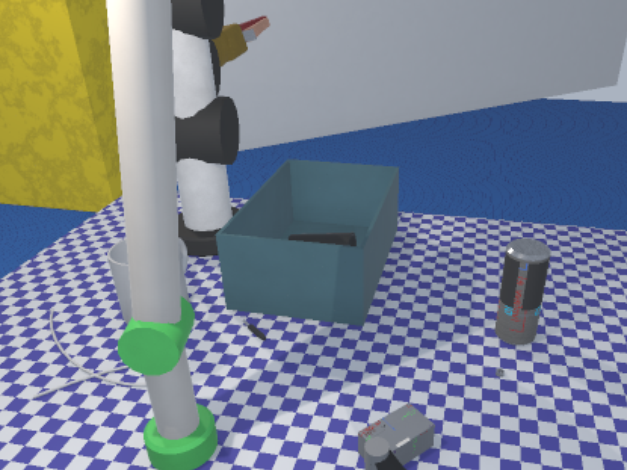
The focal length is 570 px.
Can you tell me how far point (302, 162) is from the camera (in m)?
1.013

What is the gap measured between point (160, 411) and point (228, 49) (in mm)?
775

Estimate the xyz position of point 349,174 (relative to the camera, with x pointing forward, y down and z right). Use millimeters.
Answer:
(998, -105, 64)

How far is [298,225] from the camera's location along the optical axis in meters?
1.049

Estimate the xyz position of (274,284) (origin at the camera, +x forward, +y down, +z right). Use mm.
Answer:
(780, 68, -53)

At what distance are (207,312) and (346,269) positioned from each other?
0.220m

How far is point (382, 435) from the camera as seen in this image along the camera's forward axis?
0.553 metres

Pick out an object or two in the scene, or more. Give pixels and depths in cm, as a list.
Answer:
- can (521, 290): 67.3 cm
- box (401, 432): 55.5 cm

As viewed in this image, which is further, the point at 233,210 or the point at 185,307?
the point at 233,210

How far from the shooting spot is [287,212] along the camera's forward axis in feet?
3.395

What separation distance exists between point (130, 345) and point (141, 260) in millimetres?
82

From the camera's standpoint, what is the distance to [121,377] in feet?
2.316

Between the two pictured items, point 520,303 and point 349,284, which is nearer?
point 520,303

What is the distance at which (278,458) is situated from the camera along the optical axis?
57.7 centimetres

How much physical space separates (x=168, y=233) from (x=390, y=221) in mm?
521

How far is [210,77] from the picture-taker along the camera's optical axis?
34.86 inches

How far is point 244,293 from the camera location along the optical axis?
0.802m
